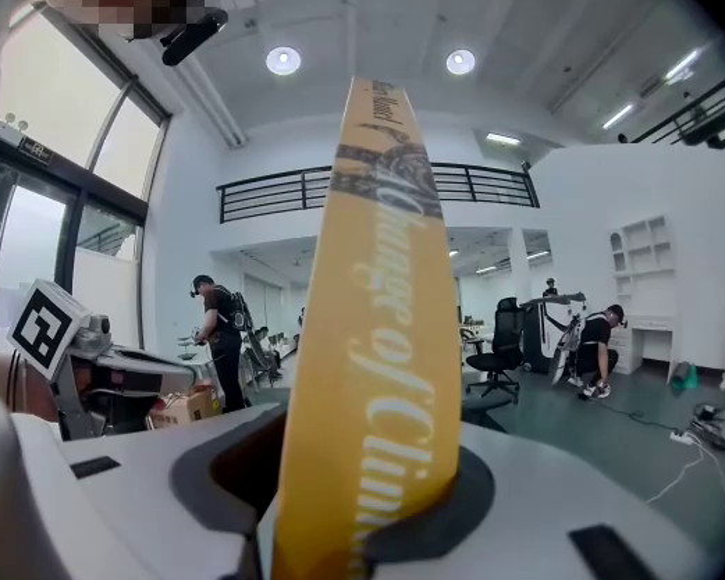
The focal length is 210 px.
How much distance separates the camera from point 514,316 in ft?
7.244

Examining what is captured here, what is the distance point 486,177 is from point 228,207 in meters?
4.691

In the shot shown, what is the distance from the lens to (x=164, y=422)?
119.5cm

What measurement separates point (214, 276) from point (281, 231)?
1360 mm

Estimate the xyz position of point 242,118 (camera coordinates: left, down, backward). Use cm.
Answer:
(214.0, -328.4, -296.2)

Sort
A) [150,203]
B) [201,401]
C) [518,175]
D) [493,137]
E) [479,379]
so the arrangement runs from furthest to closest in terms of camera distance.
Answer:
1. [493,137]
2. [518,175]
3. [479,379]
4. [150,203]
5. [201,401]

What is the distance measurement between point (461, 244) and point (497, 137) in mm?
3350

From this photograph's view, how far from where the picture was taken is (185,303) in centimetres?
220.0

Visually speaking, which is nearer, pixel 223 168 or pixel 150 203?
pixel 150 203

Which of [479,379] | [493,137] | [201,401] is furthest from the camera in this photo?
[493,137]

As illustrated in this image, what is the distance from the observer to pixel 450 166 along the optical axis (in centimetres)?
339.7

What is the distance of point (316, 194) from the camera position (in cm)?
318.0

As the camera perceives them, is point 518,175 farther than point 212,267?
Yes

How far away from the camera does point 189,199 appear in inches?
91.22

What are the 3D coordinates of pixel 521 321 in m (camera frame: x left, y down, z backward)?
(-1.839, 0.345, -2.145)

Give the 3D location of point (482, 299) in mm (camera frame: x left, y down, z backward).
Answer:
(-4062, 296, -6724)

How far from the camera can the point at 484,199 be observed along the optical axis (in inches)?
136.50

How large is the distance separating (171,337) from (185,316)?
0.377 m

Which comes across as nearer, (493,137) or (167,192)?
(167,192)

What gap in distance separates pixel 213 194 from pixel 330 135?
7.668 feet

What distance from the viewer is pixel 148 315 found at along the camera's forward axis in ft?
5.395

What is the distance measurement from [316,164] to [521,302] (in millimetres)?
4143

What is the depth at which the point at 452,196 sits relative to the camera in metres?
3.410
